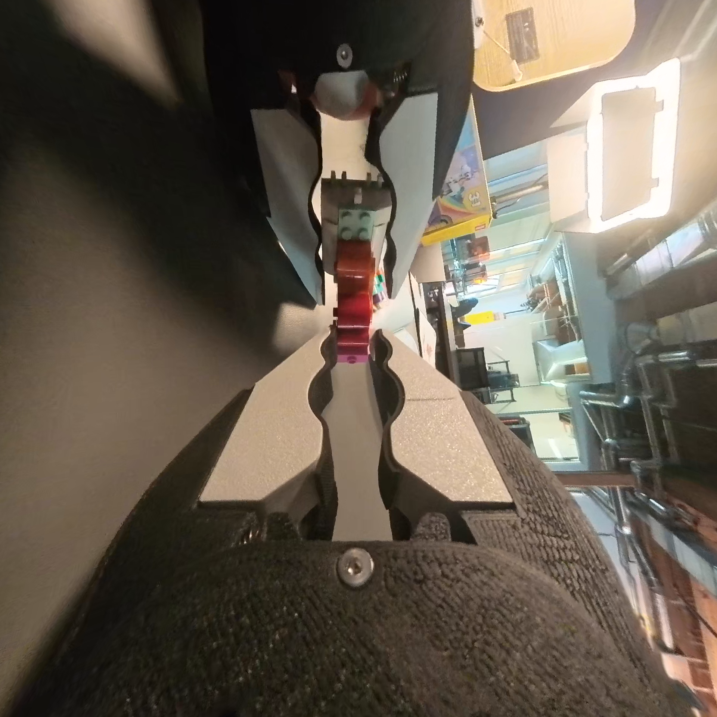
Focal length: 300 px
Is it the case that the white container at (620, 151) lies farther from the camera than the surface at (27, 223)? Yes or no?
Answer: Yes.
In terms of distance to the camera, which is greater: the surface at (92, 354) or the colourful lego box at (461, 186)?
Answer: The colourful lego box at (461, 186).
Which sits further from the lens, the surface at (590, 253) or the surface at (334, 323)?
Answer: The surface at (590, 253).
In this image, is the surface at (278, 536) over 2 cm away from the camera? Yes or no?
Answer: Yes.
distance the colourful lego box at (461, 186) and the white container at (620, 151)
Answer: Roughly 27 cm.
